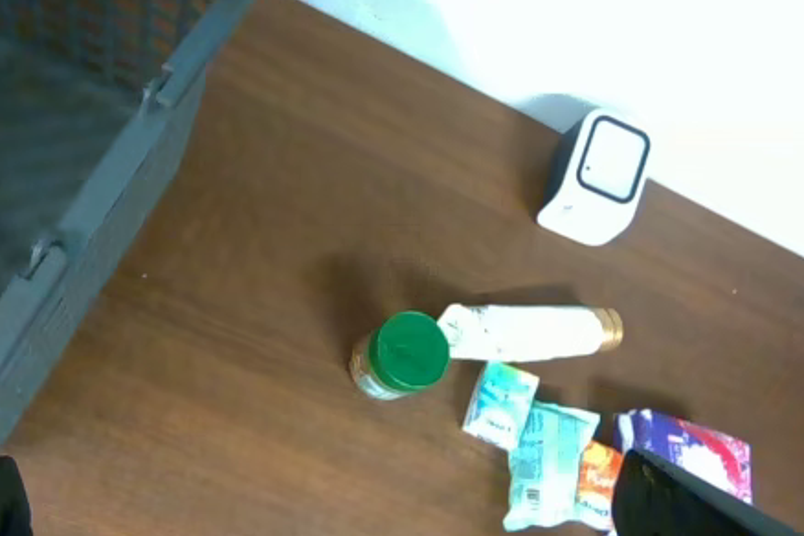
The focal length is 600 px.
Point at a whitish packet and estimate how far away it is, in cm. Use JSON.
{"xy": [503, 388], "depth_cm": 57.6}
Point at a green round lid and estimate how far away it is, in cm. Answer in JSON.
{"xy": [406, 346], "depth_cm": 50.5}
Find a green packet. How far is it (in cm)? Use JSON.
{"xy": [562, 428], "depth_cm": 57.9}
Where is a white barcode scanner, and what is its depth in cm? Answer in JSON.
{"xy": [603, 153], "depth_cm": 64.4}
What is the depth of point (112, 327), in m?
0.530
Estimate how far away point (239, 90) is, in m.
0.645
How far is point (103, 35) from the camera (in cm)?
51.8
